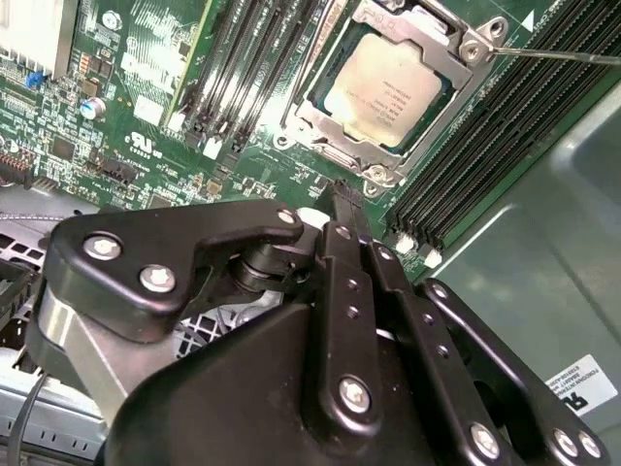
Point (281,244) sits 4 inches from the camera.
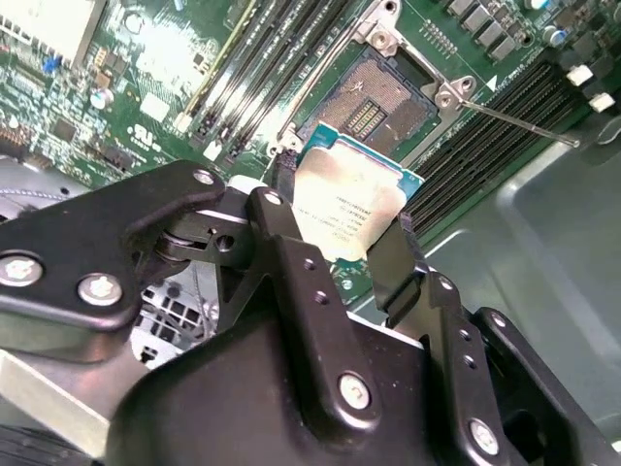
Point (183,240) sits 4 inches from the camera.
